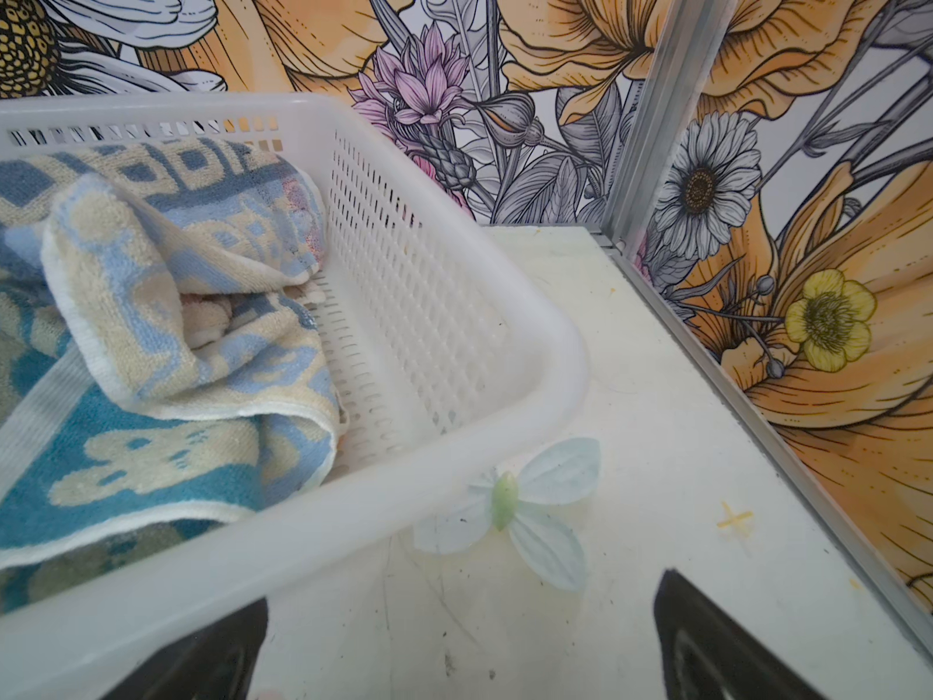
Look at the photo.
the towel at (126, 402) left/right from fingers: left 12.9 cm
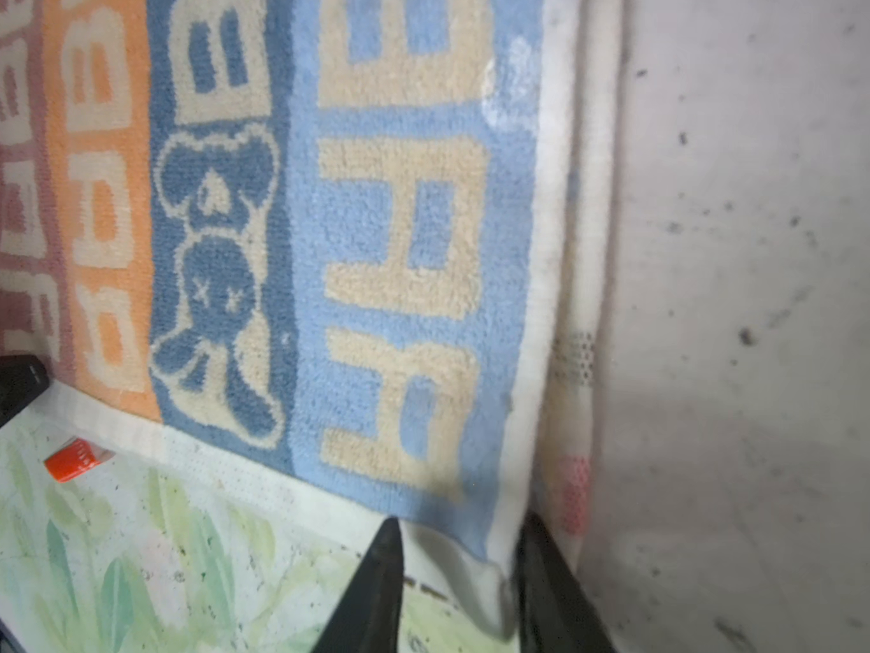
the small orange tag left/right from fingers: left 16.6 cm
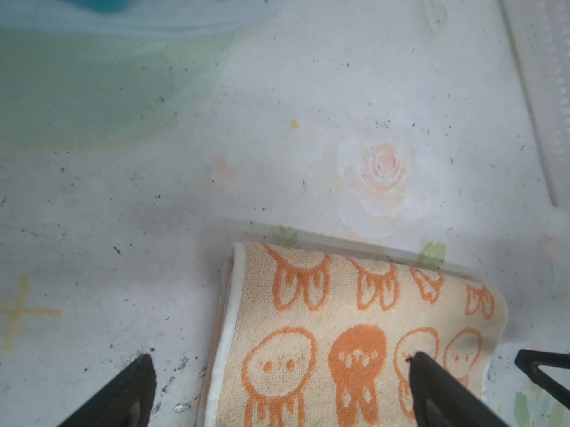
the towel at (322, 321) left/right from fingers: right 2.6 cm
